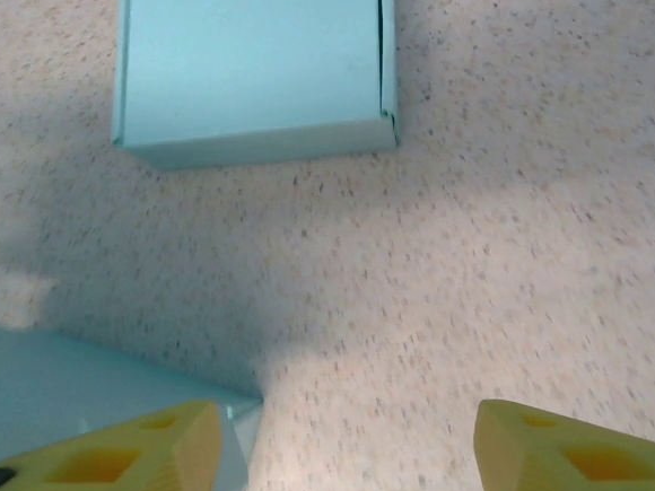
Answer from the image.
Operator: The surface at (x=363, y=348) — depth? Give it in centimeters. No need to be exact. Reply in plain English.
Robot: From the viewpoint of this photo, the surface at (x=363, y=348) is 24 cm away.
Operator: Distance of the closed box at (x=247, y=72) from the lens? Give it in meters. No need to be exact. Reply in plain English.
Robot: The closed box at (x=247, y=72) is at a depth of 0.23 m.
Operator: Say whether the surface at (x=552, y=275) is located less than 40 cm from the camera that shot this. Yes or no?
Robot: Yes
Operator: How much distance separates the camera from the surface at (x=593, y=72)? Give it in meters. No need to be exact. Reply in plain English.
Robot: The surface at (x=593, y=72) lies at roughly 0.23 m from the camera.
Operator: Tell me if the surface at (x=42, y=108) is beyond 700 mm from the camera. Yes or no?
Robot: No
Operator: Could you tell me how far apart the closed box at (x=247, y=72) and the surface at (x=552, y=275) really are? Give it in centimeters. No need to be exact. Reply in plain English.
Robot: In the real scene, the closed box at (x=247, y=72) and the surface at (x=552, y=275) are separated by 19 cm, point to point.
